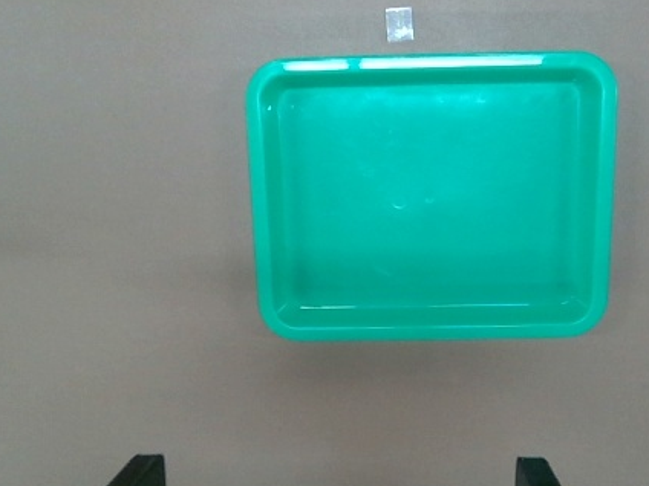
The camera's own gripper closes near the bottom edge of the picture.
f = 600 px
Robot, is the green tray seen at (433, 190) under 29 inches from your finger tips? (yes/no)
yes
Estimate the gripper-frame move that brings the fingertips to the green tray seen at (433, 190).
2.4 inches right, 3.2 inches up and 16.6 inches forward
